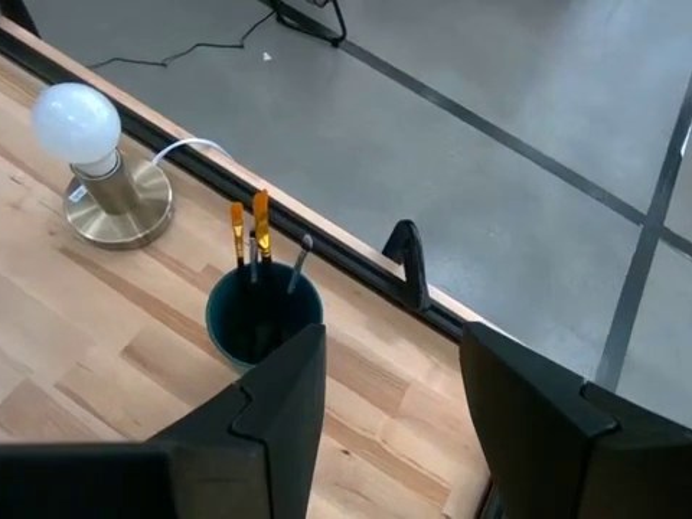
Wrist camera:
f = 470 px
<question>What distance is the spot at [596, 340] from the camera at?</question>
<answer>1.493 m</answer>
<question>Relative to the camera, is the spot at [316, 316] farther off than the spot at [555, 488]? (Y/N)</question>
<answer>Y</answer>
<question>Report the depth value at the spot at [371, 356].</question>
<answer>0.443 m</answer>
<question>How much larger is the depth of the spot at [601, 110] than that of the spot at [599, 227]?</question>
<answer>0.311 m</answer>
